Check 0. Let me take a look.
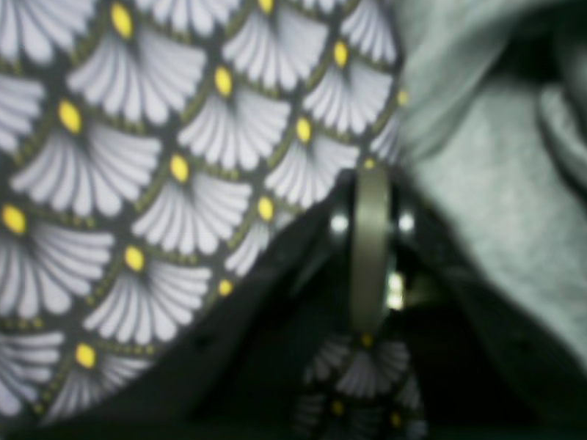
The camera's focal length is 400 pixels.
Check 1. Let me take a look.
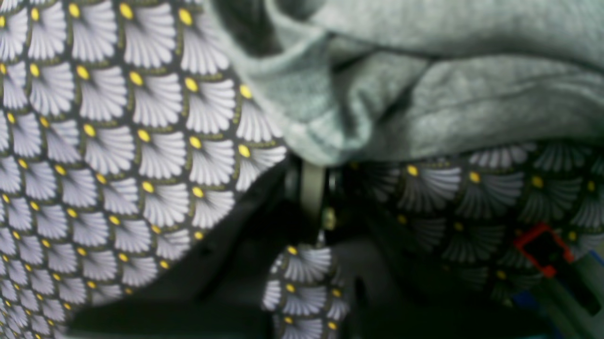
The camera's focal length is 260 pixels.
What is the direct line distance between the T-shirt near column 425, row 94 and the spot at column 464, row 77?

About 1.7cm.

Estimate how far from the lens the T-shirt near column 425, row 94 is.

9.6cm or so.

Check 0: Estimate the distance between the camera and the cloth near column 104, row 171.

11.2cm, roughly.

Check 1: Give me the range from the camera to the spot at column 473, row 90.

I'd say 9.8cm.

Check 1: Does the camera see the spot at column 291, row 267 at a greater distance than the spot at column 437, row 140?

yep

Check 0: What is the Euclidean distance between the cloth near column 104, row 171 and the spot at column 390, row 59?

Approximately 9.1cm.

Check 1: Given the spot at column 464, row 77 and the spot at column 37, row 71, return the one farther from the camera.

The spot at column 37, row 71, I'd say.

